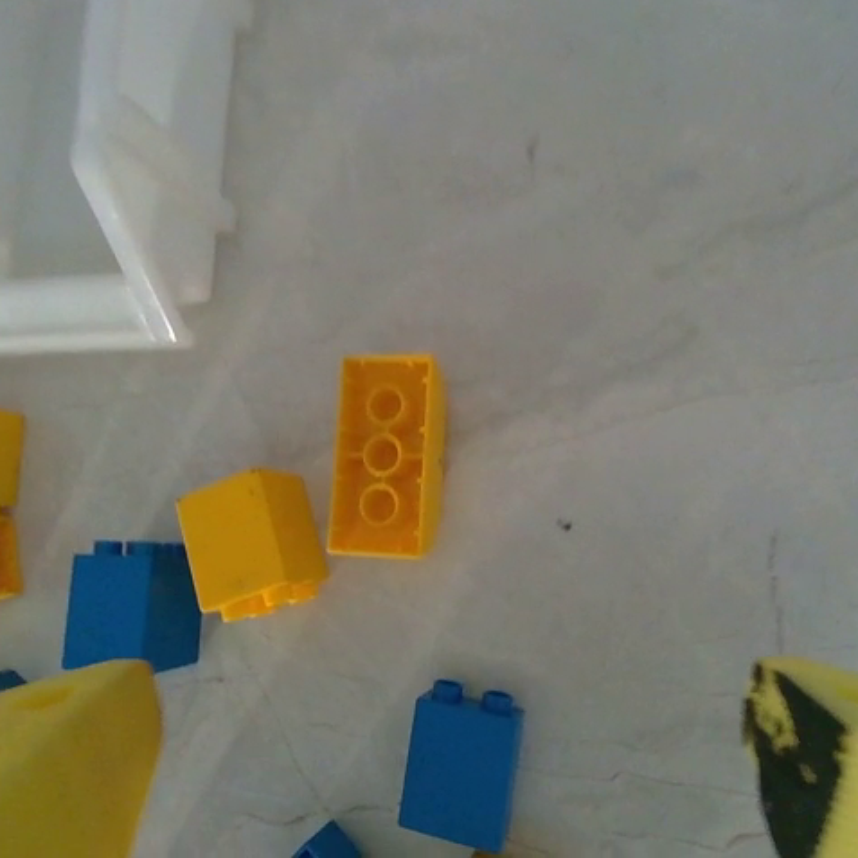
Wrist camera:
(1) Report the distance the blue lego seen at (466,740) lies ahead of the fingertips along the gripper's heading. [millimeters]
Solution: approximately 80 mm
(2) Report the distance the yellow lego seen at (389,439) lies ahead of the fingertips along the gripper's heading. [millimeters]
Solution: approximately 137 mm
(3) sideways offset the blue lego seen at (466,740) vs gripper
[millimeters]
Solution: right: 6 mm
(4) Would the gripper have to move left or right to meet the yellow lego seen at (389,439)?
Solution: left
(5) In the hand cam, gripper up or down to aim squarely at the blue lego seen at (466,740)?
Solution: down
